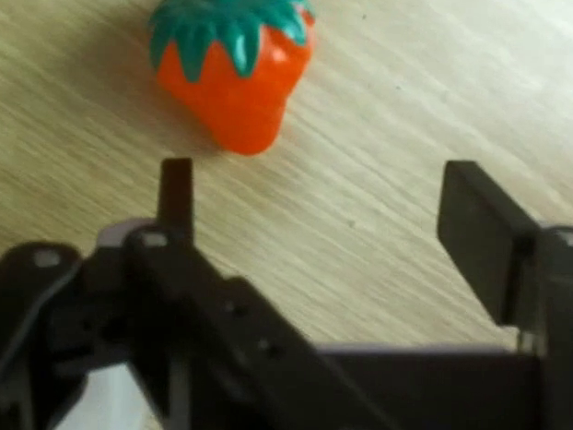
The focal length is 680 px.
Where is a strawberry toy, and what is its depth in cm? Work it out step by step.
Pixel: (232, 66)
Edge pixels: (150, 17), (296, 83)
Span in the image = √((296 − 150)² + (83 − 17)²) = 160 px
True span ≈ 4.2 cm
Depth = focal length × true span ÷ span in the image = 680 × 4.2 ÷ 160 = 17.9 cm
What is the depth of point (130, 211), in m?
0.197
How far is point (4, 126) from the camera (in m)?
0.189
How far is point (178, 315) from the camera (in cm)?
9.9
